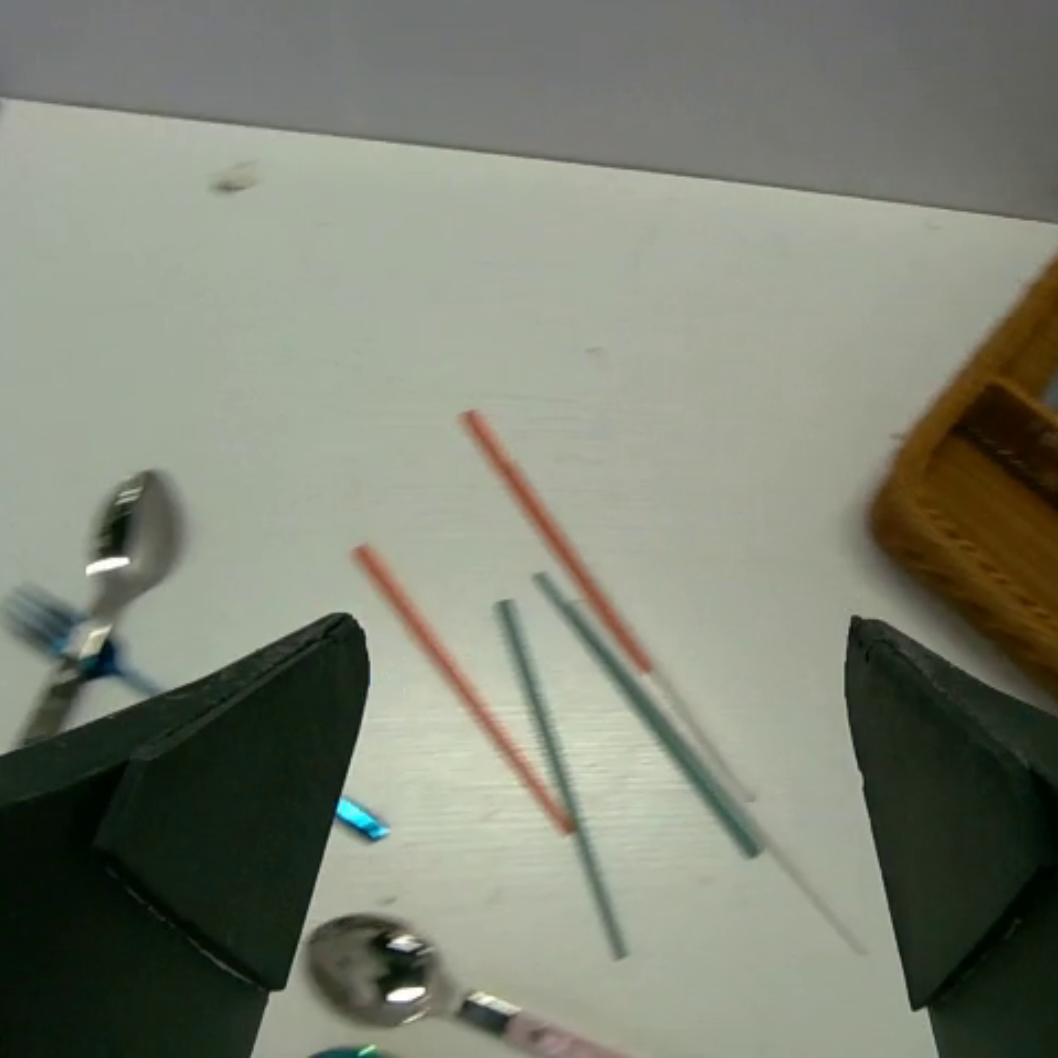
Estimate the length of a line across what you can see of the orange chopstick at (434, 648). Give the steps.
Real size ≈ 19.1 cm
Edges: (358, 546), (572, 833)
Size in pixels = √((572 - 358)² + (833 - 546)²) = 358 px
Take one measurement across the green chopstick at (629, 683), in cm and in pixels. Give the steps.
Real size ≈ 18.8 cm
Edges: (545, 573), (759, 853)
Size in pixels = √((759 - 545)² + (853 - 573)²) = 352 px
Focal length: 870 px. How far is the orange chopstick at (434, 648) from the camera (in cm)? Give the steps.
Depth = focal length · real size / size in pixels = 870 · 19.1 / 358 = 46.4 cm
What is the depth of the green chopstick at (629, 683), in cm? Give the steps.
Depth = focal length · real size / size in pixels = 870 · 18.8 / 352 = 46.5 cm
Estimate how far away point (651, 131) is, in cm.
61.0
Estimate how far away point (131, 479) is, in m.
0.447
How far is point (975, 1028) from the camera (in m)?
0.093
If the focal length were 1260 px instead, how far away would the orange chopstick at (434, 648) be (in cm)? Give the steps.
Depth = focal length · real size / size in pixels = 1260 · 19.1 / 358 = 67.2 cm
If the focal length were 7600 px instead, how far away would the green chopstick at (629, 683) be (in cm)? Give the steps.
Depth = focal length · real size / size in pixels = 7600 · 18.8 / 352 = 405.9 cm
